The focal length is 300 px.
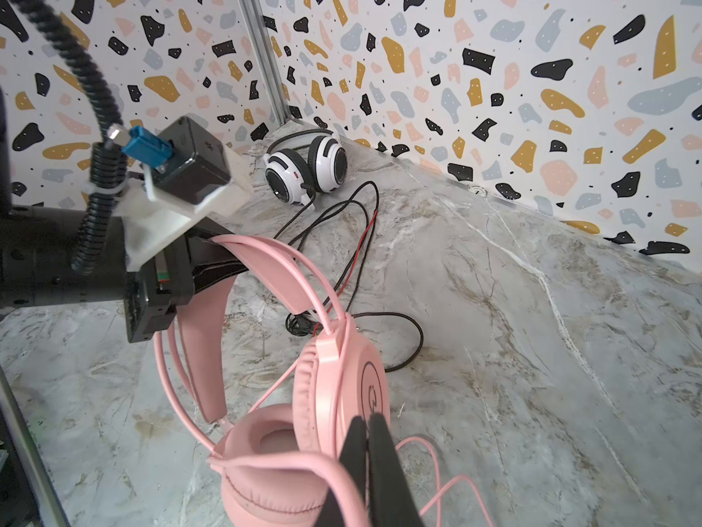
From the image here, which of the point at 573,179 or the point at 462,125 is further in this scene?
the point at 462,125

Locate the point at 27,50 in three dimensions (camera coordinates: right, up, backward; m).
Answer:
(-0.501, 0.311, -0.487)

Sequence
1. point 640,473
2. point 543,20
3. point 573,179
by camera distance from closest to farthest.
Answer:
1. point 640,473
2. point 543,20
3. point 573,179

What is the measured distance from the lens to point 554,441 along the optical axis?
0.32 m

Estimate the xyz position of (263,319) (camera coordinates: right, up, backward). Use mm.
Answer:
(-133, -80, -465)

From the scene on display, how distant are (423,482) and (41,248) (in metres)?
0.37

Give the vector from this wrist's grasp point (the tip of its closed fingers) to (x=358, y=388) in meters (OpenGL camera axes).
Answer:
(0.000, -0.015, -0.070)

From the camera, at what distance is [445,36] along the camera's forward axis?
0.46 m

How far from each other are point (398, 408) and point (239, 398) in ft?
0.68

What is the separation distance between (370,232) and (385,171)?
0.17 meters

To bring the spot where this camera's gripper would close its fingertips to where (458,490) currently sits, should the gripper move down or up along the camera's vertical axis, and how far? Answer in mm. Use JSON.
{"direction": "down", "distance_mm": 177}

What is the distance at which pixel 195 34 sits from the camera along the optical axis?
63.2cm

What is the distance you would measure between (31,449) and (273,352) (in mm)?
313

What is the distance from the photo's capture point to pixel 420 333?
16.06 inches

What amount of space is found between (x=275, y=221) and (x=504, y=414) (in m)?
0.48

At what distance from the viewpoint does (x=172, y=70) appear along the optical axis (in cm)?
63.1

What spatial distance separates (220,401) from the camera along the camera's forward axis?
0.880 feet

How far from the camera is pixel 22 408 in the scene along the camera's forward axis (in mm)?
436

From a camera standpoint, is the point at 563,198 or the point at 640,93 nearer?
the point at 640,93

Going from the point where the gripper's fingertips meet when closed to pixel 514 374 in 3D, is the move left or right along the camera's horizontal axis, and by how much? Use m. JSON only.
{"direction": "right", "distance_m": 0.206}

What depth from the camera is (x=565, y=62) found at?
38.6 cm

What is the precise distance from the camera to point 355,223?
1.831 ft

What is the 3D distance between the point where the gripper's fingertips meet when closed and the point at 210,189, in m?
0.14

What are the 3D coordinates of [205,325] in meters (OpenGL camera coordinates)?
(-0.126, -0.050, -0.266)

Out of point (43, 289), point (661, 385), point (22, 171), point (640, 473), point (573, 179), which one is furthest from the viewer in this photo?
point (22, 171)

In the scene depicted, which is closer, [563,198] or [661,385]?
[661,385]

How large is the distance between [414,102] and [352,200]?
0.22 meters
